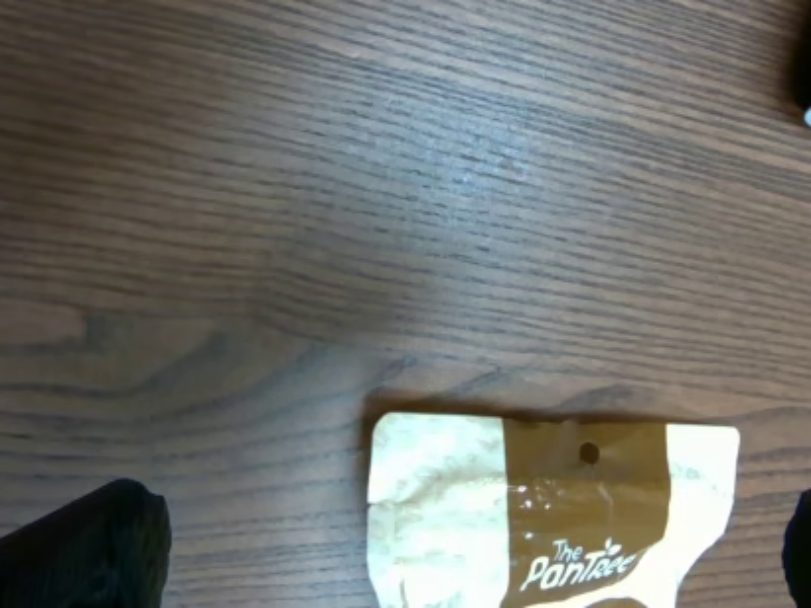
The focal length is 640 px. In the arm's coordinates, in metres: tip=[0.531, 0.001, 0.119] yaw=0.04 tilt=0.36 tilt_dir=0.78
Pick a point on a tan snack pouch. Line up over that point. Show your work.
Tan snack pouch: pixel (547, 522)
Spot straight below the gripper: (364, 318)
Offset right in the image ~ 0.053 m
Offset up in the image ~ -0.062 m
Image right, in the arm's axes = (cos(yaw), sin(yaw)) = (cos(0.04), sin(0.04)) = (0.999, 0.040)
Image up, in the arm's axes = (-sin(yaw), cos(yaw)) = (-0.040, 0.999)
Move = offset right * image right + offset up * image up = 0.053 * (0.999, 0.040) + (-0.062) * (-0.040, 0.999) = (0.055, -0.060) m
Goal = tip + move = (0.531, 0.001) + (0.055, -0.060) = (0.586, -0.059) m
Distance to move = sqrt(0.055**2 + (-0.060)**2) = 0.081 m
Lined up before the move (within 0.02 m)? 0.081 >= 0.02, so no
